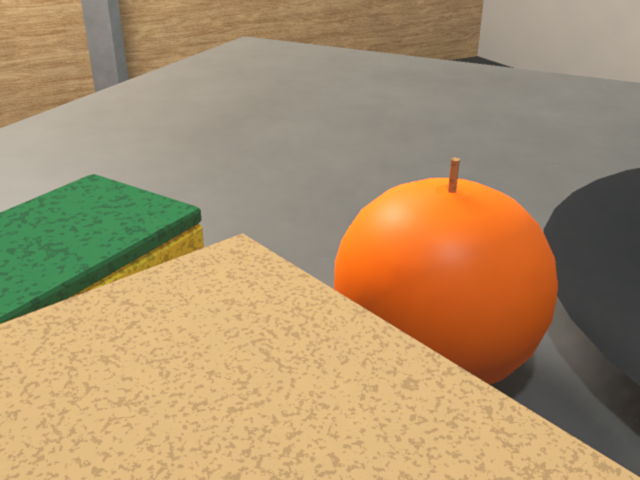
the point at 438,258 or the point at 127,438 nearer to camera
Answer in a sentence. Comparing the point at 438,258 and the point at 127,438, the smaller distance from the camera belongs to the point at 127,438.
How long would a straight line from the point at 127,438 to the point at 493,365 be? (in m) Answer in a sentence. A string stretched from the point at 127,438 to the point at 493,365 would measure 0.103 meters.
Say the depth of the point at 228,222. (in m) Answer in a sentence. The image puts the point at 228,222 at a depth of 0.324 meters.
